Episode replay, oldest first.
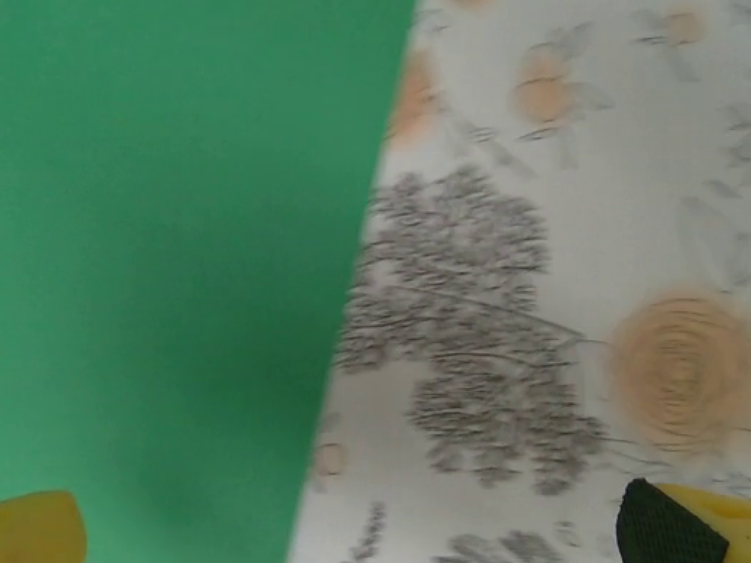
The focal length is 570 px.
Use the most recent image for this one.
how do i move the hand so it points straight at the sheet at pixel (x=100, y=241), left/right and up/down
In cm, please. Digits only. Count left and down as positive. (+5.9, -2.8)
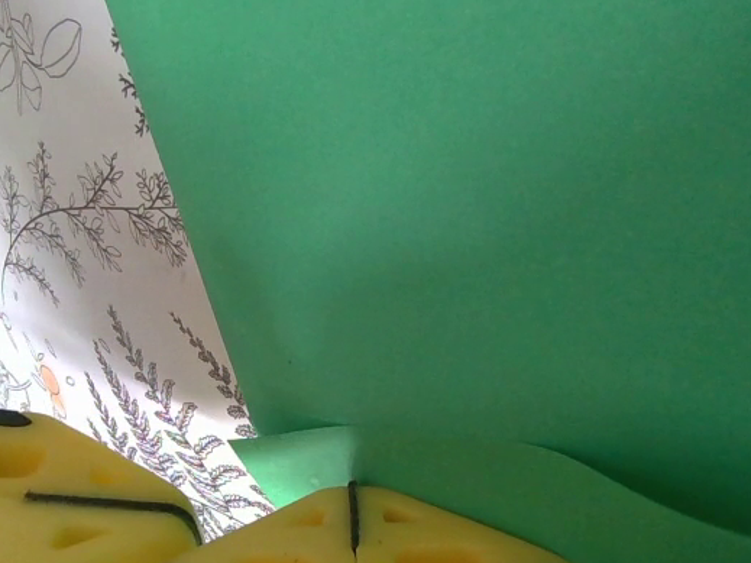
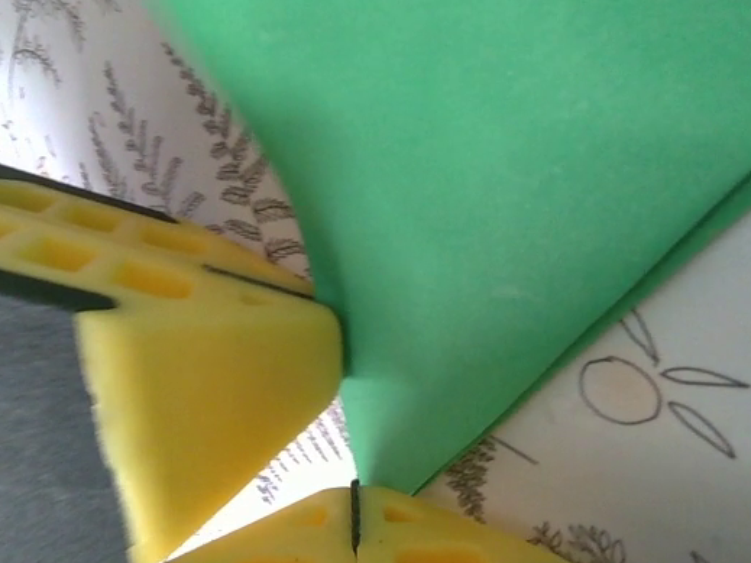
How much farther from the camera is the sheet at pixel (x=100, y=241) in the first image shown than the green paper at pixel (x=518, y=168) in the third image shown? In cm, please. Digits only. 7.0
